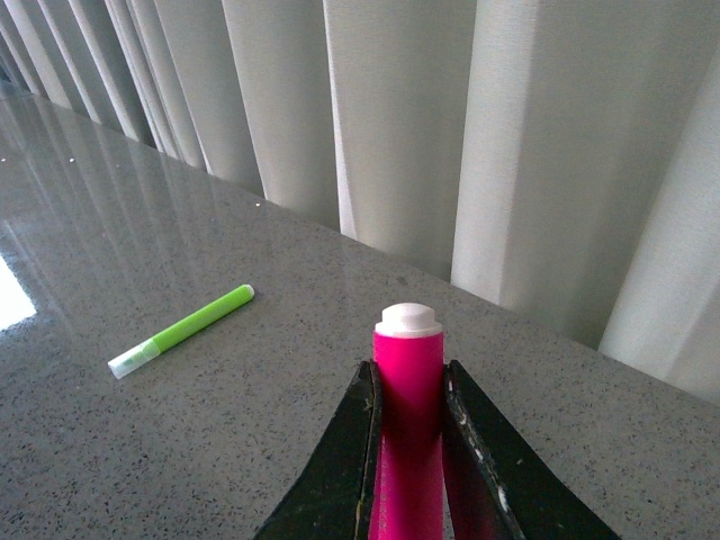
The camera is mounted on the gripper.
<question>am i right that point (110,345) is further from camera than point (36,469)</question>
<answer>yes</answer>
<question>Can you see whether point (333,21) or point (692,476) is farther from the camera? Tell me briefly.</question>
<answer>Point (333,21).</answer>
<question>What distance is point (503,316) from the camera at (centimeters)? Tell me briefly.</question>
<answer>Depth: 40.2 centimetres.</answer>
<question>From the camera, how far is point (630,430) (centimeters)? Tell me briefly.</question>
<answer>Roughly 29.9 centimetres from the viewpoint.</answer>
<question>dist point (110,345) to point (503,316) (centimeters)? Answer in a sentence.</question>
<answer>That's roughly 34.7 centimetres.</answer>
<question>I want to know how far point (566,113) is from the camera. Measure in centimeters. Tell me briefly.</question>
<answer>30.5 centimetres or so.</answer>
